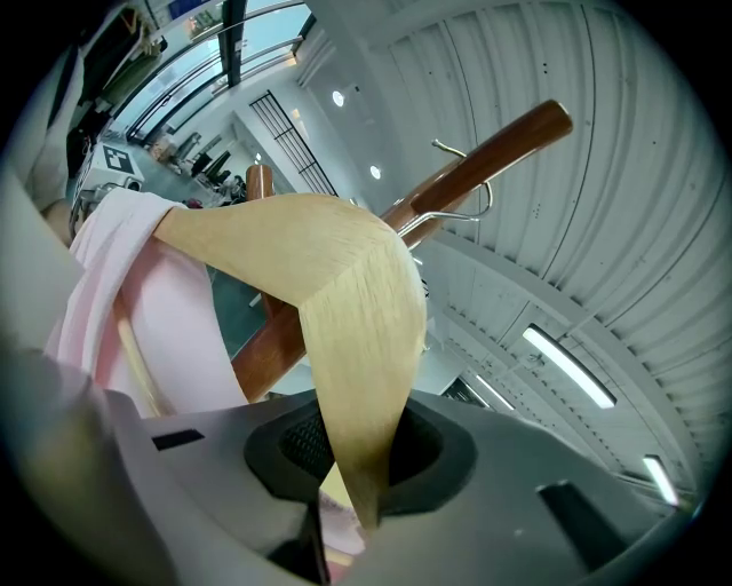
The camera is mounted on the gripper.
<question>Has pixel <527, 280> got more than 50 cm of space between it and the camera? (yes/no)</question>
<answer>yes</answer>
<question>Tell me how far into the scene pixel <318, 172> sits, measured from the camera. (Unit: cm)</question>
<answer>569 cm</answer>
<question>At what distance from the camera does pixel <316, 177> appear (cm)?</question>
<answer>574 cm</answer>
